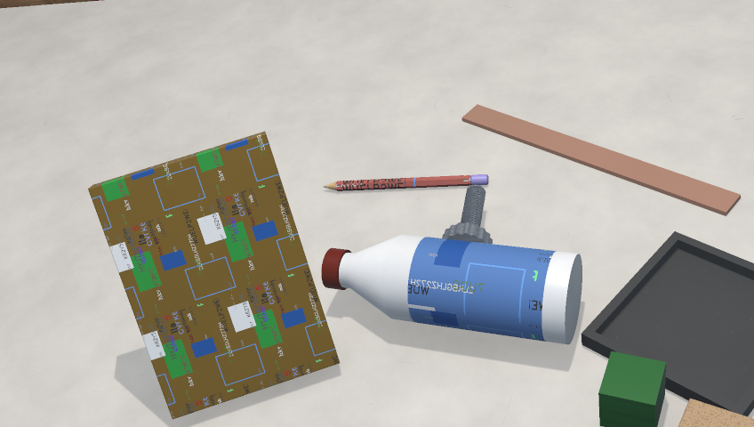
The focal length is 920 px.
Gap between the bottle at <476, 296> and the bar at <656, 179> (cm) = 12.8
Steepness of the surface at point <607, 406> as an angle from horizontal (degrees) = 90
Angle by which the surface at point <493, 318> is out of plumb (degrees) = 8
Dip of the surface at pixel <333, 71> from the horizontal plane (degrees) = 0
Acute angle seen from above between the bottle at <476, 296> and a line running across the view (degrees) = 20
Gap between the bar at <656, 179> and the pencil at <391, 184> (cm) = 5.6
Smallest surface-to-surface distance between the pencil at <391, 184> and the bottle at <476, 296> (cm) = 10.4
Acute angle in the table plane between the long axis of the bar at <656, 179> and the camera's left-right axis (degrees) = 42
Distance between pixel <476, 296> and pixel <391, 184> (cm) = 19.6
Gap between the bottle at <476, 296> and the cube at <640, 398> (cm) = 3.3
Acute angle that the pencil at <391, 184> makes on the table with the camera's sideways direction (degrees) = 9
